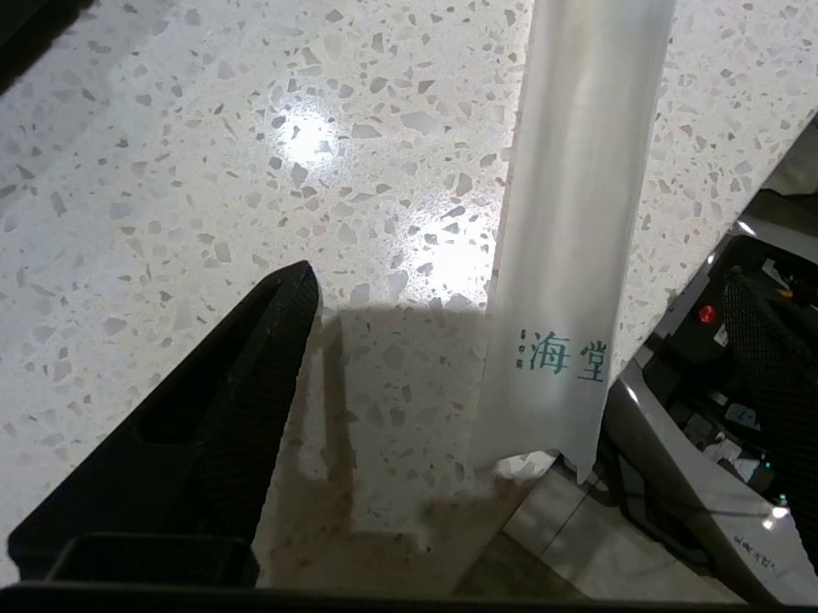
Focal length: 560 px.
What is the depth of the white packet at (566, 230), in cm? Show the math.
Real span ≈ 3.0 cm
Endpoints: (505, 221), (630, 240)
Apparent span = √((630 − 505)² + (240 − 221)²) = 126 px
Distance = focal length × real span / apparent span = 560 × 3.0 / 126 = 13.3 cm
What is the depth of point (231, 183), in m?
0.138
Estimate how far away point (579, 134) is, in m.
0.127
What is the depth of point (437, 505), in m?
0.142
